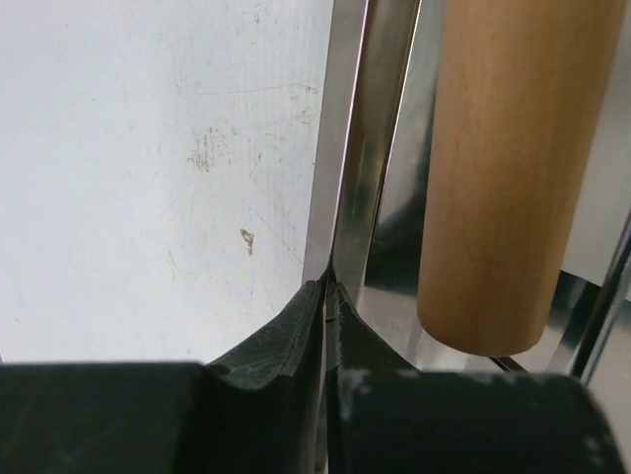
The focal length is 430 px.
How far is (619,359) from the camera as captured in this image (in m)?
0.111

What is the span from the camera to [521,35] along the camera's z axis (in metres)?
0.072

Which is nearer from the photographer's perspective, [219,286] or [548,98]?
[548,98]

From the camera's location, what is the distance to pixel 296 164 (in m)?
0.150

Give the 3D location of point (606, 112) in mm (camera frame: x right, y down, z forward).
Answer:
(66, -29, 93)

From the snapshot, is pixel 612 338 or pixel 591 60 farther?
pixel 612 338

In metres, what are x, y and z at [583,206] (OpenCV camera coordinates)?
(0.067, -0.008, 0.102)

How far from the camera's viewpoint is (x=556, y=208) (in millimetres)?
82

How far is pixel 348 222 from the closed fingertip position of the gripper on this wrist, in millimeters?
25

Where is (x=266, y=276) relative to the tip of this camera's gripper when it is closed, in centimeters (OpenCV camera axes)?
(-2.4, -0.2, 3.0)

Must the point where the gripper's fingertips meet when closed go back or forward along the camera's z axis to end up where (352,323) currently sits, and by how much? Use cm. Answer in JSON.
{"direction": "back", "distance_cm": 4.7}

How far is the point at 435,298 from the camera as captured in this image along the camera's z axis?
0.321 ft

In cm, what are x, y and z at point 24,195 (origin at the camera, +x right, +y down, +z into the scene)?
(-17.2, -2.5, 26.1)

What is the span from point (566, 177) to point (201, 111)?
0.426ft

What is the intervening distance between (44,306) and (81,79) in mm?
182

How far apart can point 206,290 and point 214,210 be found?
1.73 inches

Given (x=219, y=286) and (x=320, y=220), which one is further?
(x=219, y=286)

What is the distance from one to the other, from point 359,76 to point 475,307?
75 mm

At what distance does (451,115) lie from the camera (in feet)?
0.276

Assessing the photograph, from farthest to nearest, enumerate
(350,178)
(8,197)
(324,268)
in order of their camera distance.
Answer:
(8,197), (324,268), (350,178)

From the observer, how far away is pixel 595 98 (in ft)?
0.250

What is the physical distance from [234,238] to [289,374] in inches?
4.53

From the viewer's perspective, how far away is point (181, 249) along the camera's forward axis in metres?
0.202

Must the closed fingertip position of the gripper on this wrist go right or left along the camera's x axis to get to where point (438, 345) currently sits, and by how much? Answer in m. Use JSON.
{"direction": "right", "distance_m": 0.038}

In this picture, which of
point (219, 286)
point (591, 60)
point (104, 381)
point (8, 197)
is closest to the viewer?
point (104, 381)

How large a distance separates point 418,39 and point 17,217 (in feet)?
0.896

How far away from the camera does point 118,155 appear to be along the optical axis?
20.1 cm
